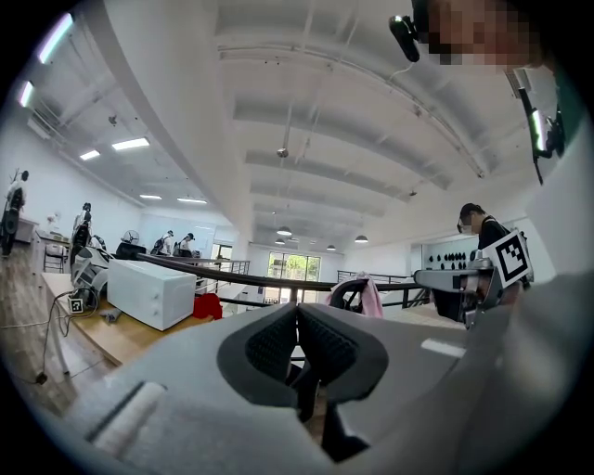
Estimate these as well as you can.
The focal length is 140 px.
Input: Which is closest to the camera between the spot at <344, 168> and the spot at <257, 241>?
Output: spot at <344, 168>
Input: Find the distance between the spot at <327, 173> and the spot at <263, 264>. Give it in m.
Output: 5.25
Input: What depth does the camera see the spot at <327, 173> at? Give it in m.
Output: 3.88
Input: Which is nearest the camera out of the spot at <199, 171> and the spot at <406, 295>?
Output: spot at <406, 295>
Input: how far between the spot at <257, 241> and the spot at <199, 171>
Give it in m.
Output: 5.67
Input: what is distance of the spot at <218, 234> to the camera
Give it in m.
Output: 5.56
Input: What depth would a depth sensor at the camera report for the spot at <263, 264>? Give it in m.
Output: 6.97
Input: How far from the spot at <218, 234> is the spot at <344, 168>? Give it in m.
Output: 5.40
